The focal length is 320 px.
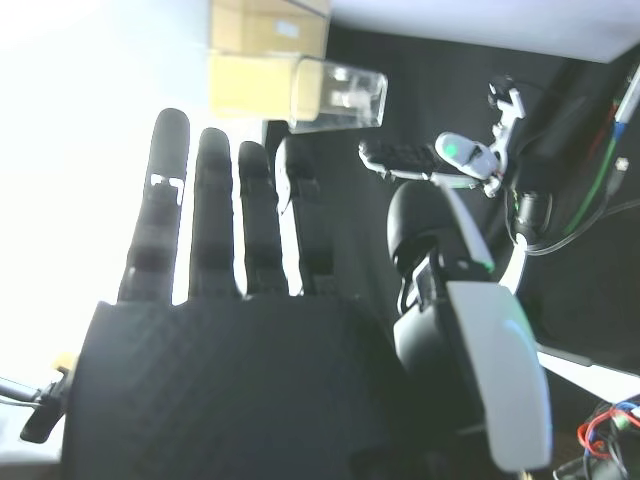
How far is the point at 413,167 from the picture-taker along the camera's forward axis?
1.496ft

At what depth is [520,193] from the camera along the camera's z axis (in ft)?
1.565

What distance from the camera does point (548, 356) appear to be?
1.562 ft

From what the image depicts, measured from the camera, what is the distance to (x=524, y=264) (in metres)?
0.542

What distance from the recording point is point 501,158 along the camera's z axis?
456 millimetres

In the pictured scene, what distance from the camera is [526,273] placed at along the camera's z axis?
21.38 inches

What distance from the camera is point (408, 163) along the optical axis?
0.454 m

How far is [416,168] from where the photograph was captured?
1.498ft

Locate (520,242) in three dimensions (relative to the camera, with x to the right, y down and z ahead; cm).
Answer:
(33.3, -2.6, 52.5)

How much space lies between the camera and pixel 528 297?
54.9 centimetres
